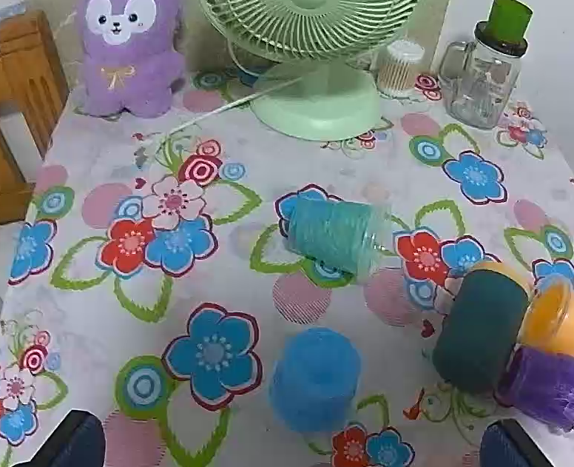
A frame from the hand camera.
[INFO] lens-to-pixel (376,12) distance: 0.373 metres
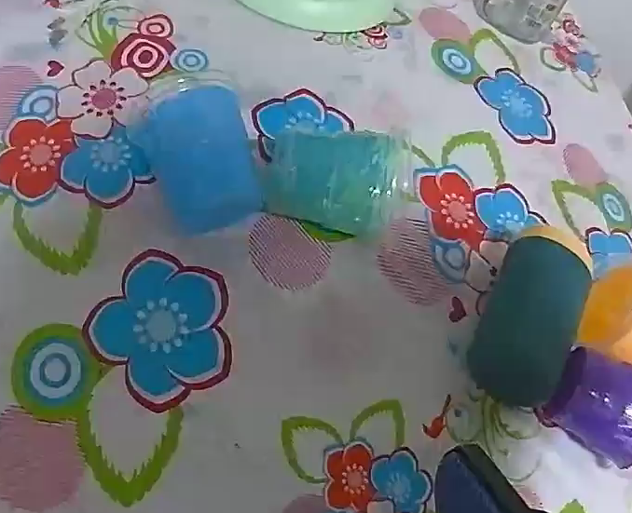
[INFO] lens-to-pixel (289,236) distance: 0.369 metres
